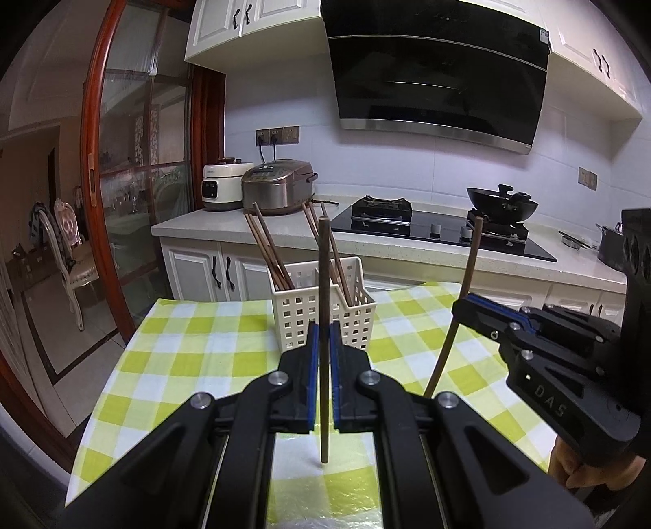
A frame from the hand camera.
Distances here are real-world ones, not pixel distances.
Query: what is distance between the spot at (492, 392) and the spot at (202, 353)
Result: around 49.2 cm
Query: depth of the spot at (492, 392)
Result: around 29.6 cm
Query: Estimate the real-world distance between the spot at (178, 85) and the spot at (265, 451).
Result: around 160.0 cm
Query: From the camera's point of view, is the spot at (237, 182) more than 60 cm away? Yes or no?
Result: yes
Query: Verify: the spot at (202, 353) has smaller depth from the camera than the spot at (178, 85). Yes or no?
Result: yes
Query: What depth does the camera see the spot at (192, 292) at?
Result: around 100.0 cm
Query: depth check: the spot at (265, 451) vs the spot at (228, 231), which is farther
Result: the spot at (228, 231)
